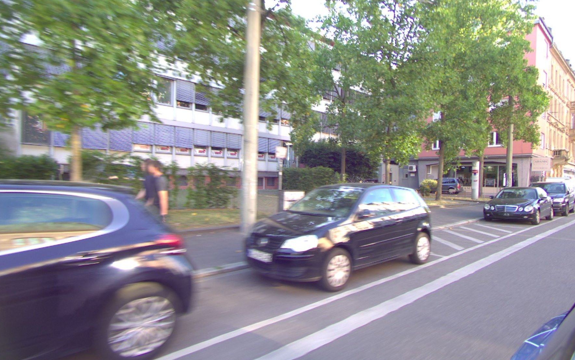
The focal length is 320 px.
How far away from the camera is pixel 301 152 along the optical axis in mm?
22483

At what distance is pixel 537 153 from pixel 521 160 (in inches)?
58.0

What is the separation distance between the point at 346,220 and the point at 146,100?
6083 millimetres

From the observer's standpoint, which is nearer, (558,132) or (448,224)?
(448,224)

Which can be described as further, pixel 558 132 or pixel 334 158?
pixel 558 132

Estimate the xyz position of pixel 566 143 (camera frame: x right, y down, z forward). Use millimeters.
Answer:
(35660, -4476, 42490)

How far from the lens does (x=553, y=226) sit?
11706 mm

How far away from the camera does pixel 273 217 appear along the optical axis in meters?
5.15

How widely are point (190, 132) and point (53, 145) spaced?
8.49m

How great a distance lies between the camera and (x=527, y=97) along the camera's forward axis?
22.1 meters

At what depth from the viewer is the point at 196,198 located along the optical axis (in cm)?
1165

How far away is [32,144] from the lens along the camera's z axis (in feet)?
57.5

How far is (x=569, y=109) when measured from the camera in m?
43.5

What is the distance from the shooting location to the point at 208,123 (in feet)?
81.6

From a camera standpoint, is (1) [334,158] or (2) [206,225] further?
(1) [334,158]

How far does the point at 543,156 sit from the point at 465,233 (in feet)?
90.6

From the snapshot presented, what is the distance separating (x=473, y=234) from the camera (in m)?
9.45

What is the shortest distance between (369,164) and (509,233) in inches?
623

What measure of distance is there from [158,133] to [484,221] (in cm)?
1960

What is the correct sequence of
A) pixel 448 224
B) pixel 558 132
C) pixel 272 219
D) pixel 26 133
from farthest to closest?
pixel 558 132
pixel 26 133
pixel 448 224
pixel 272 219

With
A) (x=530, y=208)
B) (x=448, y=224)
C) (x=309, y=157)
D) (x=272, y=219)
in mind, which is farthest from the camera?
(x=309, y=157)

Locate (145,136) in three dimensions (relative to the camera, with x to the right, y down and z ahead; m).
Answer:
(-9.63, -2.83, 21.47)

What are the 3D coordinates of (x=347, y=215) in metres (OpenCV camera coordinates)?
(0.86, 0.49, 4.66)
